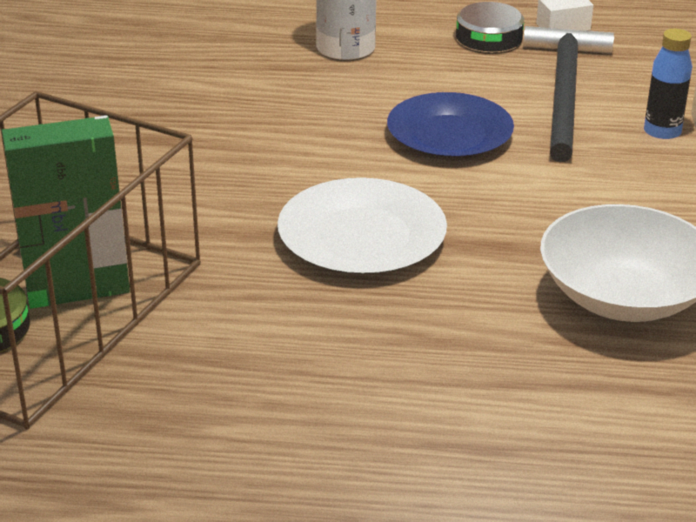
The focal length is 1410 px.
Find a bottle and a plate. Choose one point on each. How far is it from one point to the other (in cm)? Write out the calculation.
Bottle: pixel (669, 86), depth ≈ 155.5 cm
Plate: pixel (362, 224), depth ≈ 144.1 cm
Offset across the image ≈ 37.5 cm
Depth offset = 155.5 − 144.1 = 11.4 cm
Distance = √(offset across the image² + depth offset²) = √(37.5² + 11.4²) = 39.2 cm
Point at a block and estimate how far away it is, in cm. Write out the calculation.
Location: (565, 14)
Edges: (537, 15), (592, 15)
Size in the image = 592 − 537 = 55 px
Actual size ≈ 7.0 cm
Depth = focal length × actual size ÷ size in the image = 1410 × 7.0 ÷ 55 = 179.5 cm
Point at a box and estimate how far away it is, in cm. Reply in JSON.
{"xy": [62, 198], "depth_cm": 127.0}
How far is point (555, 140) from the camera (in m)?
1.544
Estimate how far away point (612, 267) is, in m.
1.382
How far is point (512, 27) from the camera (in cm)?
174.8
